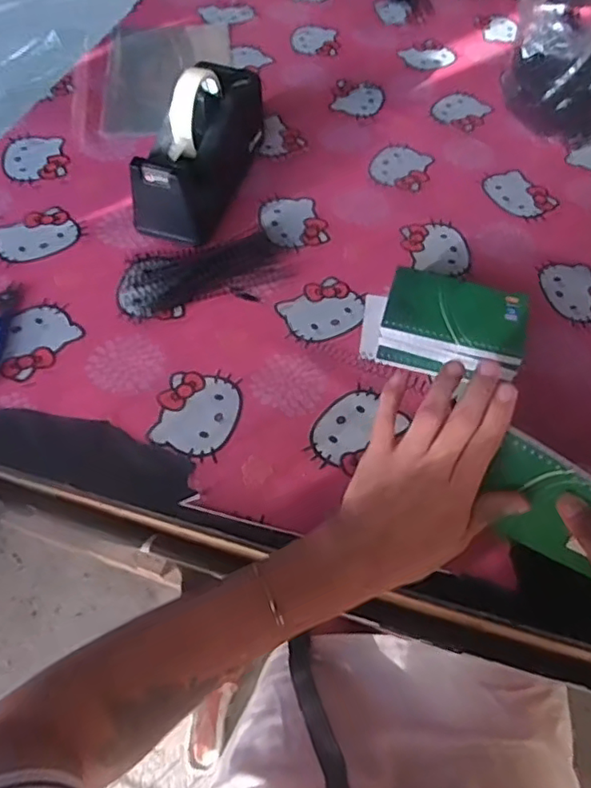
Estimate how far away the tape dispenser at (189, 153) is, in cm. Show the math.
Endpoints: (240, 68), (153, 237)
Actual size ~ 20.4 cm
Size in pixels = sqrt((240 - 153)**2 + (237 - 68)**2) = 190 px
Focal length ~ 600 px
Distance from the camera = focal length * actual size / size in pixels = 600 * 20.4 / 190 = 64.4 cm
